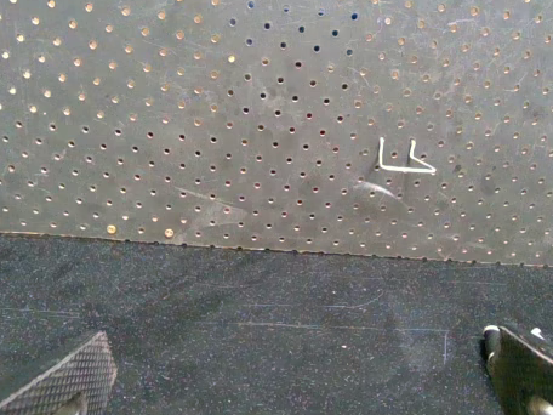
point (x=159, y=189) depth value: 35 cm.
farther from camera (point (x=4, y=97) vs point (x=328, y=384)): Point (x=4, y=97).
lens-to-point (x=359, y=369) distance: 27 cm.
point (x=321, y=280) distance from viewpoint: 35 cm.
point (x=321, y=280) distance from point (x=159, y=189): 16 cm.
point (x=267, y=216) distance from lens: 36 cm.
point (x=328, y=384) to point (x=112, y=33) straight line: 30 cm.
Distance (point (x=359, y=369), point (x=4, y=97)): 34 cm.
